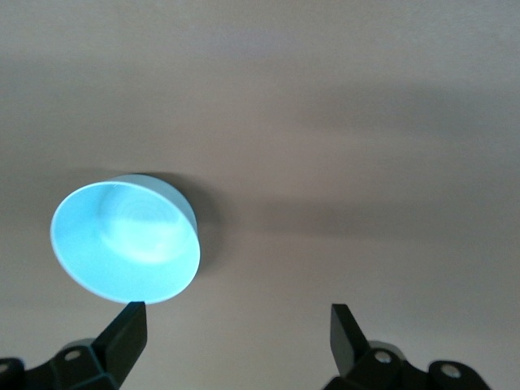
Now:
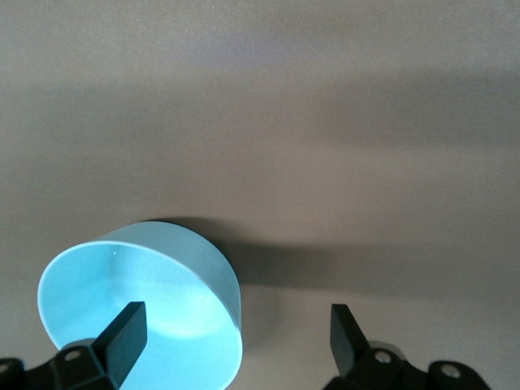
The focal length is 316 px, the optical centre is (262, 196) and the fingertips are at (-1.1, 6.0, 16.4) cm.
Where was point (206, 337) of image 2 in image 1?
[168, 263]
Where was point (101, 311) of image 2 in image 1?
[89, 244]
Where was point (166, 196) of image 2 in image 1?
[150, 156]
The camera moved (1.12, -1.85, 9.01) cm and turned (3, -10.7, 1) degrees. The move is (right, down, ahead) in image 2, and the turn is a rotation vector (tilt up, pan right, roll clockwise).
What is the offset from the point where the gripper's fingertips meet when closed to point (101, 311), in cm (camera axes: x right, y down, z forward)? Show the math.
In image 1: (89, 244)
Lens distortion: small
Without the rotation = (89, 244) rotated by (-3, 10.7, -1) degrees = (159, 259)
Parallax in x = 159 - 101 = 58 px
Pixels from centre = 159 - 262 = -103 px
Depth = (focal length · move right - pixels from centre · move ahead) / parallax = (316 · 1.12 - (-103) · 9.01) / 58 = (353.92 - (-928.03)) / 58 = 1281.95 / 58 = 22.1 cm
Right of the camera ≈ -11.3 cm
Down from the camera ≈ 8.2 cm
Offset = (right, down, depth) - fingertips = (-11.3, 8.2, 22.1) - (-1.1, 6.0, 16.4) = (-10.2, 2.2, 5.7) cm
Is that point where the fingertips would close? no
